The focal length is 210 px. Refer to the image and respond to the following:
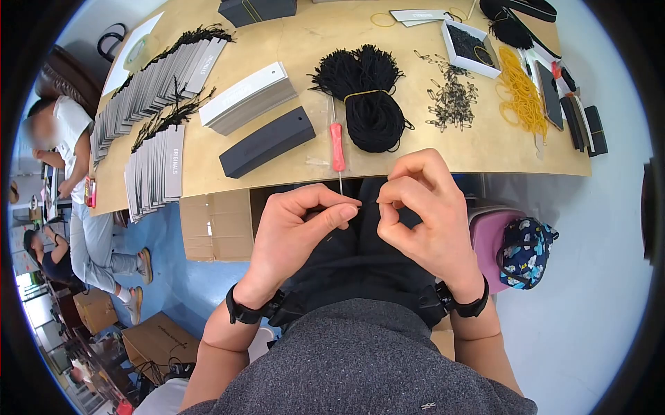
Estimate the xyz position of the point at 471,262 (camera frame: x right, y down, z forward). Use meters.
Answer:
(0.142, 0.052, 0.182)

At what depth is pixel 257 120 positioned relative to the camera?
10.71 inches

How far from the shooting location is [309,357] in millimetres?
195

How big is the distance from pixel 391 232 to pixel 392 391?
0.525ft

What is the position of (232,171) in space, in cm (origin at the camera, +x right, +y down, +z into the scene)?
(-12.8, -5.2, 24.3)

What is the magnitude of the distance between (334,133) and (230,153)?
0.138 metres

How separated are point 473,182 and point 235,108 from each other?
1053mm

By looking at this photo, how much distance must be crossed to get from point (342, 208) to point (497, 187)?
927 mm

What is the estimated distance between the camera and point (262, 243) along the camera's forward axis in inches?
7.56

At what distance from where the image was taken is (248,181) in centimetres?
28.2

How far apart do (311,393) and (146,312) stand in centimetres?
180.3

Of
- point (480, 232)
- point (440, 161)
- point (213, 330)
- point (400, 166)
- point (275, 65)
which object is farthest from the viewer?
point (480, 232)

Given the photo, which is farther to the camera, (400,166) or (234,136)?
(234,136)

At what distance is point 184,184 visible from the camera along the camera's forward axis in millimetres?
288

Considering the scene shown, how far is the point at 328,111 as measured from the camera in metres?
0.266

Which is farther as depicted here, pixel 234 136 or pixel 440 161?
pixel 234 136

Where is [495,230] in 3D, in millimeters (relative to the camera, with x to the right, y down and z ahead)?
(496, 56, 513)

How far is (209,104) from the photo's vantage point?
0.221 metres

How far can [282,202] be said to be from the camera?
0.195 m

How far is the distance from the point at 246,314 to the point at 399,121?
30.2cm

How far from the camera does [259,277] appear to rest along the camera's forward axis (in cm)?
19.5

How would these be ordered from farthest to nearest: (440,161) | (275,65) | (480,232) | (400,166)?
(480,232) > (275,65) > (400,166) > (440,161)

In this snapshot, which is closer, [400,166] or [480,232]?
[400,166]
